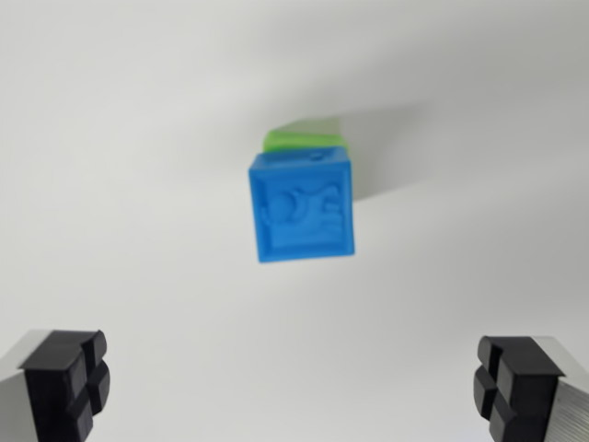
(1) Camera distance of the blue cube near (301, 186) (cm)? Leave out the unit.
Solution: 24.7
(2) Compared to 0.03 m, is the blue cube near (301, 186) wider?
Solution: Yes.
